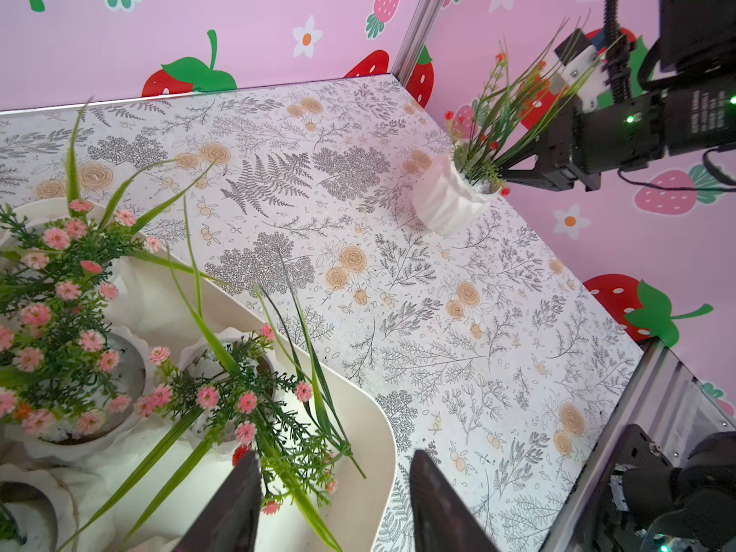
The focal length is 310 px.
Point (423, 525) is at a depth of 7.8 cm.
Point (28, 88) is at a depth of 34.5 cm.
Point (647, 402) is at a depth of 49.6 cm.
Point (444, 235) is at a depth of 46.3 cm.
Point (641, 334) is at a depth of 59.6 cm.
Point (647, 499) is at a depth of 36.9 cm.
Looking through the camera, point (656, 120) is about 28.4 cm away.
